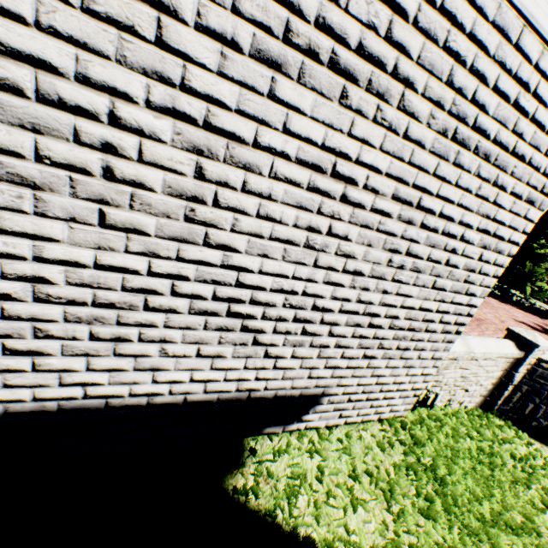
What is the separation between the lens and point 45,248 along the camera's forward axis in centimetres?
131

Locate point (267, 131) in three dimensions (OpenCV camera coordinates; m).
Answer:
(-0.03, -0.74, 1.42)

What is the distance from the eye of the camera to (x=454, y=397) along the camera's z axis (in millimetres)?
3992

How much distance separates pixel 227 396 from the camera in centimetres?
220

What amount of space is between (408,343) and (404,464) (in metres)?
1.27

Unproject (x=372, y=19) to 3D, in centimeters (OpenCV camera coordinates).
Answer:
(48, -126, 135)

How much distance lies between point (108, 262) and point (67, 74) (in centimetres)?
81

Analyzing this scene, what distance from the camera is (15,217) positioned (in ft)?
4.00

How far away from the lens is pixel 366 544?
2188 millimetres

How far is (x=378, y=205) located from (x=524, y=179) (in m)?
1.43

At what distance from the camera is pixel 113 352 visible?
1.68 m

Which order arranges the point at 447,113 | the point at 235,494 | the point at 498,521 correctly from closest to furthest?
the point at 447,113, the point at 235,494, the point at 498,521

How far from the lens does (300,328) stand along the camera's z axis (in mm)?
2133

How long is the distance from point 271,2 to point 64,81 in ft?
3.04

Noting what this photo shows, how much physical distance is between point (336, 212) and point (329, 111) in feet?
1.88

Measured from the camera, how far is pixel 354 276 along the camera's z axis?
2.08m

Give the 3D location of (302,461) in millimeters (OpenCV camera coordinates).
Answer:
(270, 1760, 2578)

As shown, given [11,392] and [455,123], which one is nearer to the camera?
[11,392]

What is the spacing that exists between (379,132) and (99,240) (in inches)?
65.7

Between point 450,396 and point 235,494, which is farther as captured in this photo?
point 450,396

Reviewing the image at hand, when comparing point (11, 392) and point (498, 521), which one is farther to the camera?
point (498, 521)

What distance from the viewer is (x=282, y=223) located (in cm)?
168

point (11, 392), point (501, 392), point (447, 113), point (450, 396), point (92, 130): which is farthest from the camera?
point (501, 392)
